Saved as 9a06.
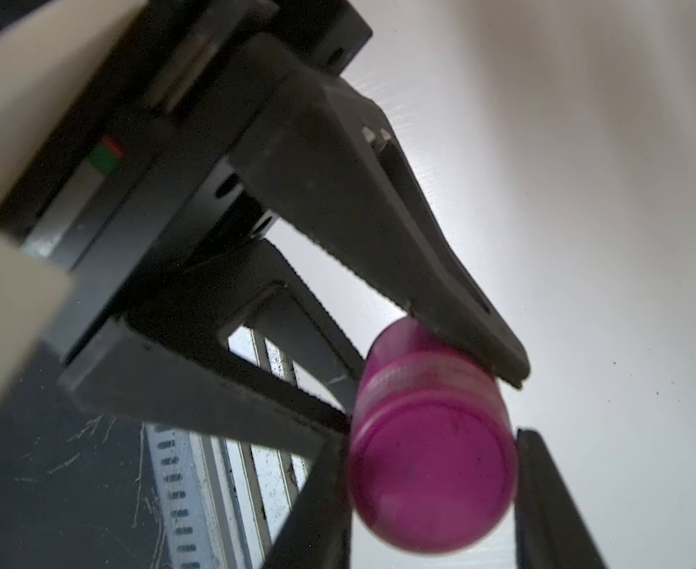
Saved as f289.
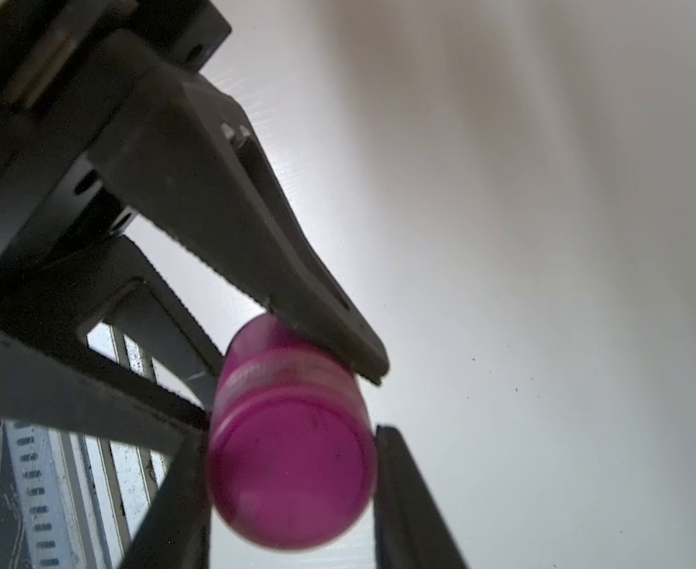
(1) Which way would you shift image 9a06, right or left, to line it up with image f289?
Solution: Left.
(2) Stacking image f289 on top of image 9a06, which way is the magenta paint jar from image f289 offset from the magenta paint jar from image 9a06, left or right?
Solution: Left.
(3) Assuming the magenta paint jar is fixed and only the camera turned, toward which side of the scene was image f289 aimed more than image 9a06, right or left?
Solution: Right.
